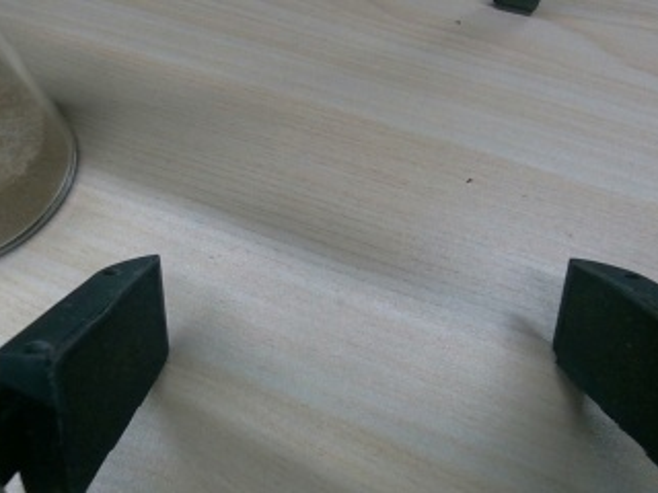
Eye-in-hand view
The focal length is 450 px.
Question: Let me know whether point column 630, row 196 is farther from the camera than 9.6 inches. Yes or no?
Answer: no

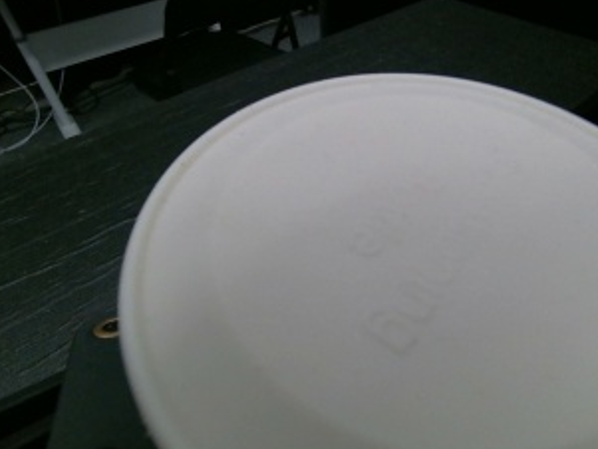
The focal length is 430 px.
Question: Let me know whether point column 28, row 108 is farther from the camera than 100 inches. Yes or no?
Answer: no

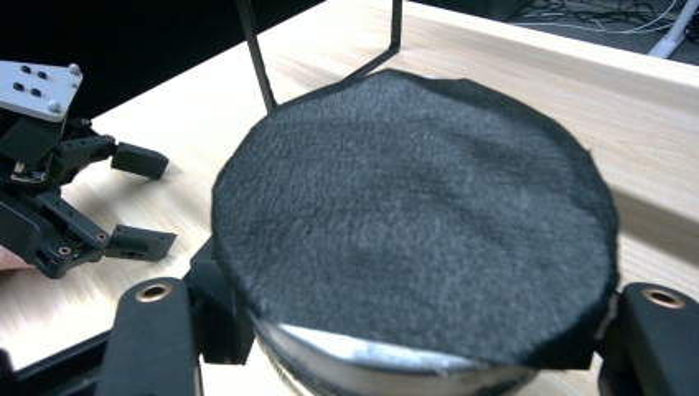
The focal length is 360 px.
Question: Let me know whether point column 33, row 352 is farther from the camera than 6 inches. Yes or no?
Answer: yes

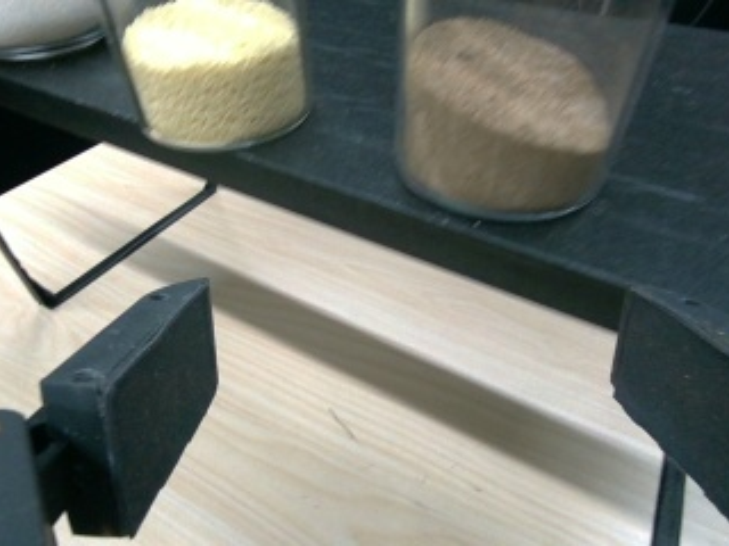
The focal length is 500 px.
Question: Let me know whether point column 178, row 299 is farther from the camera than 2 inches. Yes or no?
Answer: yes

